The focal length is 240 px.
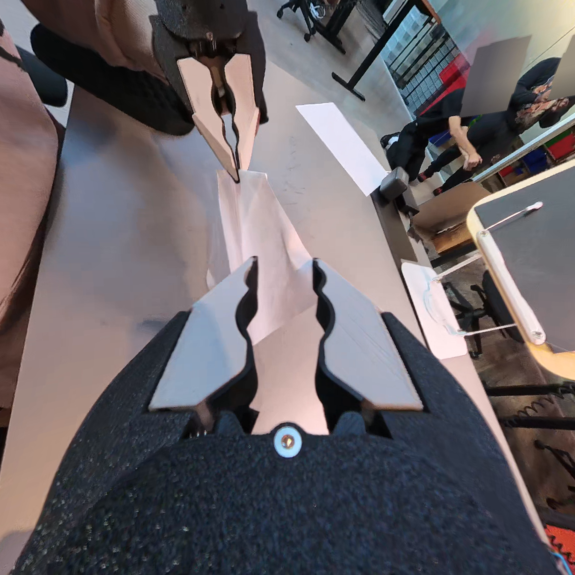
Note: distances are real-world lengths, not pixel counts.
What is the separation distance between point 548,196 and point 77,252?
69.0cm

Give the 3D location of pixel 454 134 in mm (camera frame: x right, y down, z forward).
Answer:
(1508, -1383, 2179)

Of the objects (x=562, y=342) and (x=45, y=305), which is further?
(x=562, y=342)

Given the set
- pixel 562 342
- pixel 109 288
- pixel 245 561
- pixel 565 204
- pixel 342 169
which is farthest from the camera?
pixel 342 169

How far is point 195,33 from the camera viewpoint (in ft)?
0.65

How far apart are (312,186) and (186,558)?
1.730ft

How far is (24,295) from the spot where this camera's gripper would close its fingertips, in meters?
0.23

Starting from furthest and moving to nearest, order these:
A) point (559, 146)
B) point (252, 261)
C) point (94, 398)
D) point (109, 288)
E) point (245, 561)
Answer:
1. point (559, 146)
2. point (109, 288)
3. point (94, 398)
4. point (252, 261)
5. point (245, 561)

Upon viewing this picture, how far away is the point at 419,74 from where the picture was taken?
14.033ft

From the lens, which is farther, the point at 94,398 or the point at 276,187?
the point at 276,187

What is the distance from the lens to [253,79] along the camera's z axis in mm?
218

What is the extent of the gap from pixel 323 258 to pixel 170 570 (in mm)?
409

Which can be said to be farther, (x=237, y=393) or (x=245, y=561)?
(x=237, y=393)

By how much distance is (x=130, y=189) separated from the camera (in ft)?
0.93

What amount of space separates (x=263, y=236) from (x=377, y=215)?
0.50 m

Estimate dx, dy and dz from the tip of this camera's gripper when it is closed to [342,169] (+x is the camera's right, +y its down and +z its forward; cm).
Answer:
(13.6, -27.9, 44.5)

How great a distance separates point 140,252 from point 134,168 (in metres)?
0.12

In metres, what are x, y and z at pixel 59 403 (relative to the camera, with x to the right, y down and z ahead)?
(-0.176, 0.090, 0.187)

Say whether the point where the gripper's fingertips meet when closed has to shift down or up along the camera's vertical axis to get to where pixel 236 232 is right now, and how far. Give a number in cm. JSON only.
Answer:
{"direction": "up", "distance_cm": 3.7}

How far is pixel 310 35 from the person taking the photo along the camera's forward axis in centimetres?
277.5

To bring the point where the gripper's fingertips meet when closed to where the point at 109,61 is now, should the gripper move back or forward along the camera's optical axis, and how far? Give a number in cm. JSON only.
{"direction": "forward", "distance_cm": 11.3}

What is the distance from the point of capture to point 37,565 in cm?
4.0

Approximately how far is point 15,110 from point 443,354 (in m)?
0.71

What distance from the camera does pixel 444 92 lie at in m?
3.99

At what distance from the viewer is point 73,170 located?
258 mm

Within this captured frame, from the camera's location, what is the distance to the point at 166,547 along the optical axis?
1.52 inches

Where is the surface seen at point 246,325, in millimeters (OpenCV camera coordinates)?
(-17, 16, 103)
